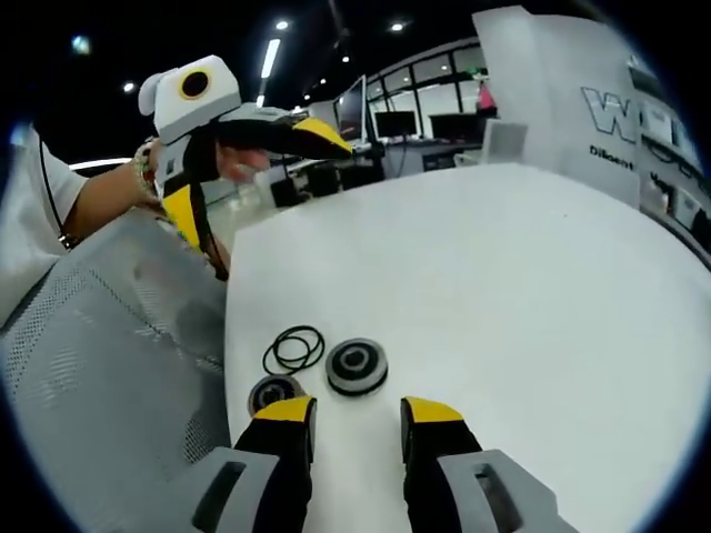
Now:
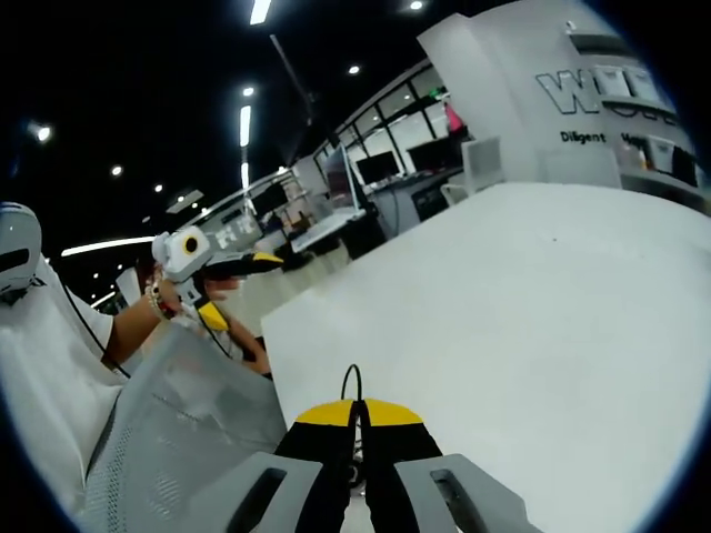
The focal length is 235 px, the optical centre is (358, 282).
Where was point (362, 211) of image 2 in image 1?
[368, 145]
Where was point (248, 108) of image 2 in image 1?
[277, 41]
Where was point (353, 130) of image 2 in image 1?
[380, 85]
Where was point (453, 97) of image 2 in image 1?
[492, 79]
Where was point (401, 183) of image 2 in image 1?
[415, 143]
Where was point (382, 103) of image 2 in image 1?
[417, 67]
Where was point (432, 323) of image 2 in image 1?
[419, 256]
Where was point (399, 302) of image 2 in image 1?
[386, 231]
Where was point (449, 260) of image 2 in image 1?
[450, 207]
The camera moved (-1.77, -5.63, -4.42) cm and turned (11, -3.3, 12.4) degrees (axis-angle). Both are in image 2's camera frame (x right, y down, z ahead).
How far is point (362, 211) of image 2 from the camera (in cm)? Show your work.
Same point in image 1: (368, 145)
Lens distortion: too large to triangulate
Depth ≈ 72.9 cm
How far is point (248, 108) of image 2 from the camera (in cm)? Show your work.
Same point in image 1: (277, 41)
Lens distortion: too large to triangulate
Depth ≈ 188.9 cm
